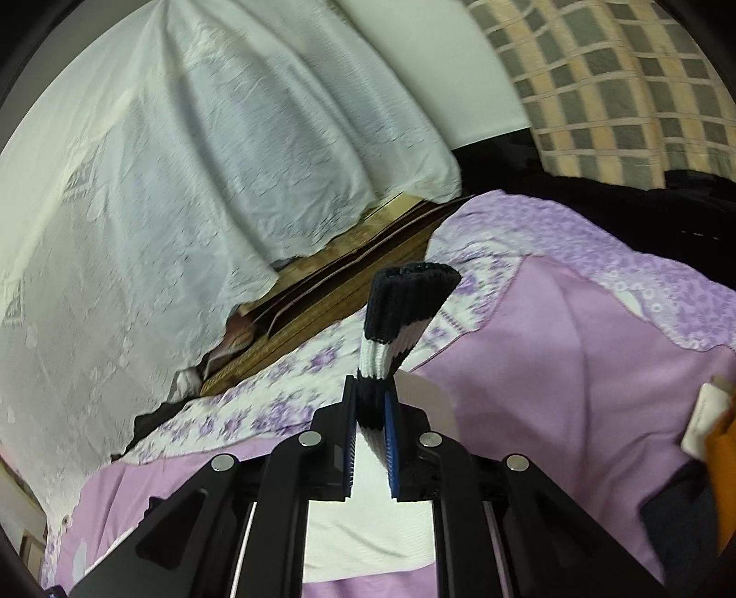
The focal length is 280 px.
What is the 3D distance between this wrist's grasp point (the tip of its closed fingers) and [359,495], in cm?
13.0

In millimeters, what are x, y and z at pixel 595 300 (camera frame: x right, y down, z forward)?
(218, -13, 211)

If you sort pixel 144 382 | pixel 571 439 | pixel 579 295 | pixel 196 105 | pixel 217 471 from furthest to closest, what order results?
1. pixel 144 382
2. pixel 196 105
3. pixel 579 295
4. pixel 571 439
5. pixel 217 471

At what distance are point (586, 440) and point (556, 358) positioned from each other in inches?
3.09

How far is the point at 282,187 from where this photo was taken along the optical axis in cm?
44.1

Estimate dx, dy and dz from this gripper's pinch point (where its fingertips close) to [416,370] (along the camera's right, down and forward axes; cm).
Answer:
(4.4, 1.9, 14.0)

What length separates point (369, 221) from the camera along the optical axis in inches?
20.45

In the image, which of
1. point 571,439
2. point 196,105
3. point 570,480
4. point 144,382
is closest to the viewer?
point 570,480

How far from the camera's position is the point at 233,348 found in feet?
1.74

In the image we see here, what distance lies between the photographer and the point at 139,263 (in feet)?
1.34

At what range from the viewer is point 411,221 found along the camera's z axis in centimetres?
53.8

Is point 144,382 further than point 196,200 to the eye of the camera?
Yes

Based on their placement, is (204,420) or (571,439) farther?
(204,420)

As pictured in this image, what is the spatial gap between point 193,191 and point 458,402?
1.658 feet

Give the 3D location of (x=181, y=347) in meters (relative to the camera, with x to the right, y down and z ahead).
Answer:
(-0.387, 0.069, 0.485)

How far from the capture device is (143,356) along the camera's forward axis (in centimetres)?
47.4

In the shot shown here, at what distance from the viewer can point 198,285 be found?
0.45 metres

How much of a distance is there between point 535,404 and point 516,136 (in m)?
0.51

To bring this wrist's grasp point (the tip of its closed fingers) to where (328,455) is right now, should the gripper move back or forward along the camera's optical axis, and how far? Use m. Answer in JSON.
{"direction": "back", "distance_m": 0.057}

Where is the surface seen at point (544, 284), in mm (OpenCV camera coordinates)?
(171, -29, 241)

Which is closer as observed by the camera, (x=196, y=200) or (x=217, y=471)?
(x=217, y=471)

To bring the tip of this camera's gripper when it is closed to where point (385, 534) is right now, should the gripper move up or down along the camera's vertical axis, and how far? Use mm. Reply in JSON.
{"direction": "down", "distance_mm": 124}

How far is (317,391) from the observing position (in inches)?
12.26

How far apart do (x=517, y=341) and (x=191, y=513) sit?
262 mm

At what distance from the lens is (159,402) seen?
51.6cm

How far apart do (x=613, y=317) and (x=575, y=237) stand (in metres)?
0.14

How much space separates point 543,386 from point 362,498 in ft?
0.56
